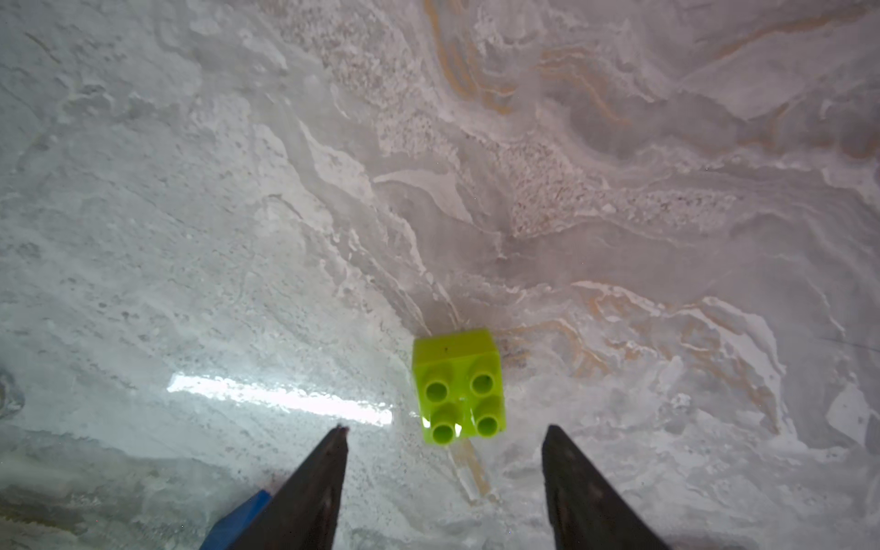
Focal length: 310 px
- Tell the distance of the fingers tips to the lone lime brick at [457, 380].
1: 7 cm
2: 2 cm
3: 4 cm
- 2
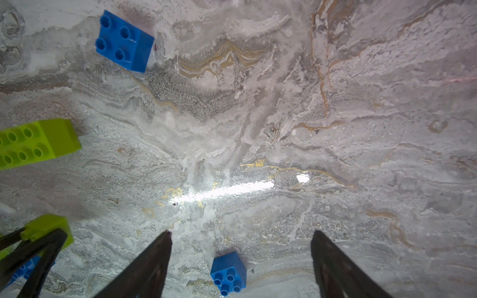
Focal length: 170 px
- Tell the distance of the fingers tips to the blue brick at [229, 273].
1: 12 cm
2: 22 cm
- 1
